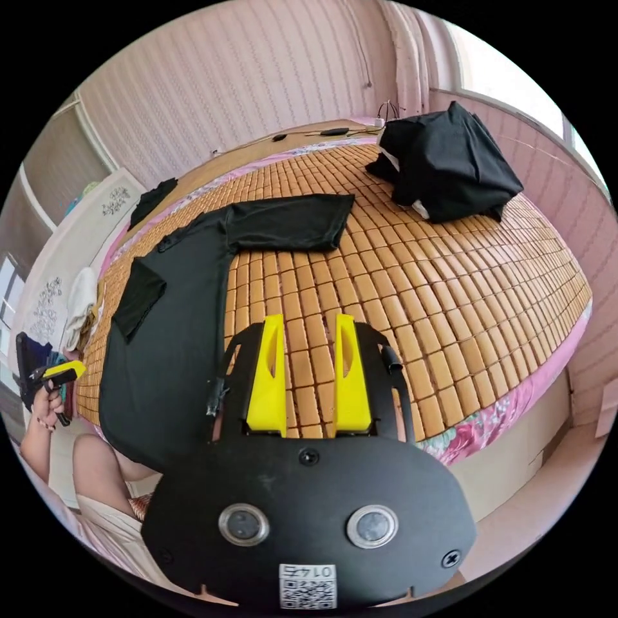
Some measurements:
camera-to-spot at (147, 352) distance: 0.317 meters
the spot at (360, 212) depth value: 0.362 meters
lens-to-spot at (346, 232) distance: 0.338 meters
nearer of the spot at (214, 282) and the spot at (165, 188): the spot at (214, 282)
measured distance the spot at (369, 278) to the spot at (165, 188): 2.145 meters
the spot at (319, 231)/the spot at (369, 278) closer to camera: the spot at (369, 278)
distance the spot at (360, 212) to the spot at (214, 282): 0.360 meters
